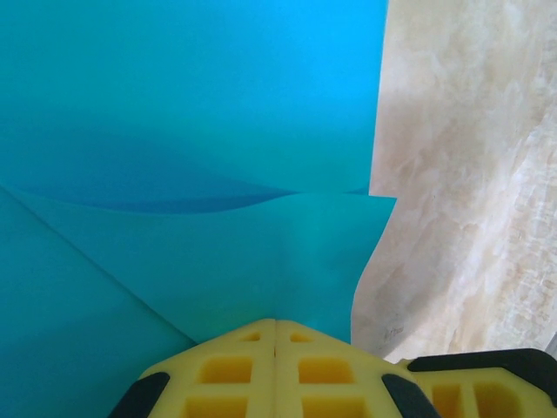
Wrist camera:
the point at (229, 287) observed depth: 8.1 cm.
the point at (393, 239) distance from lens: 12.6 cm.
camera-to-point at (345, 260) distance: 10.9 cm.
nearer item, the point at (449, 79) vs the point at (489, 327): The point at (449, 79).
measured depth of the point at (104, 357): 6.6 cm.
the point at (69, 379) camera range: 6.3 cm.
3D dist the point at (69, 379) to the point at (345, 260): 7.8 cm.
